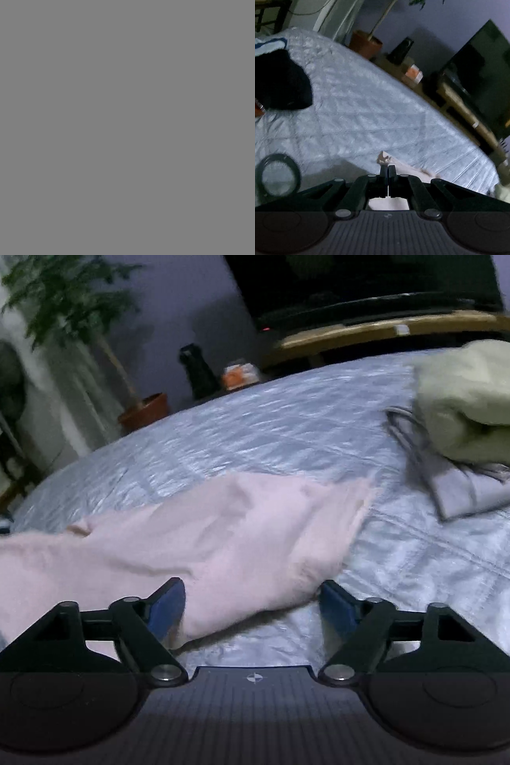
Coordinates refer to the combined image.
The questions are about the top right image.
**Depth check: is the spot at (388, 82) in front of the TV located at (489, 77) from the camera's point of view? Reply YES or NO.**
YES.

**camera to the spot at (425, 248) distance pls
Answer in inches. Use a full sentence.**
The distance from the camera to the spot at (425, 248) is 1.5in.

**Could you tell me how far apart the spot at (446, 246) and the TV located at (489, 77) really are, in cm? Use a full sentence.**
The direct distance between the spot at (446, 246) and the TV located at (489, 77) works out to 133.4cm.

